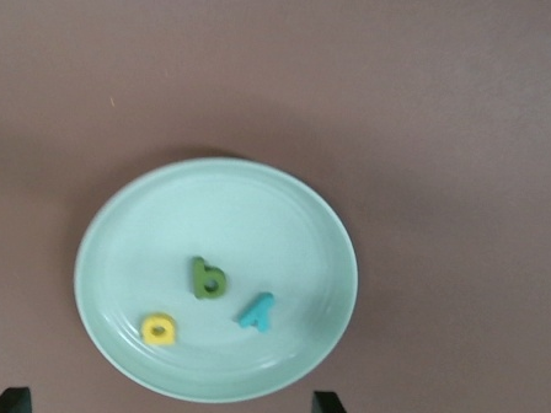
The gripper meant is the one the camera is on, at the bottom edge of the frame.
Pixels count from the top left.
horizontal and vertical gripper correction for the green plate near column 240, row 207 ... right 3.5cm / up 5.4cm
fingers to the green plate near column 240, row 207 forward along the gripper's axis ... 17.5cm
